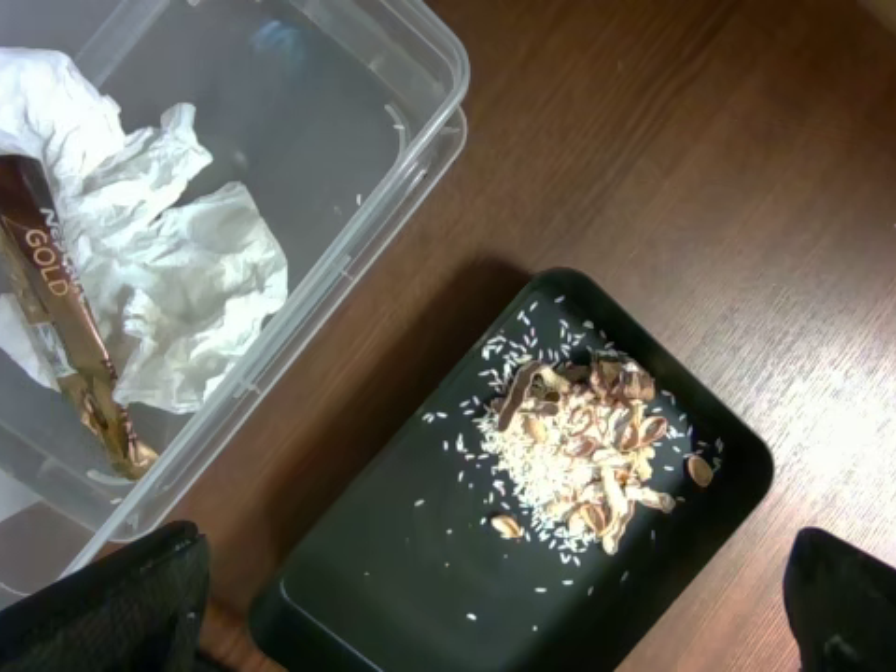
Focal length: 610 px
Please tell me how far I should go up or down in the gripper's frame to center on the shallow black tray near (379, 585). No need to be exact. Say it as you would aloud.
down by nine inches
would 20 inches of forward travel leave the gripper short of the shallow black tray near (379, 585)
True or false?
false
How far across, left or right, is the tan-gold wrapper near (6, 187) from the jaws? No need to be exact. Say it as you would aloud.
left by nine inches
Compute the distance along the gripper's forward axis from the finger tips to the white napkin near (182, 267). No need to be exact. Say it as you would aloud.
nine inches
How far ahead along the tool axis is the tan-gold wrapper near (6, 187) from the TCP? No need to be exact. Say it as you would aloud.
eight inches
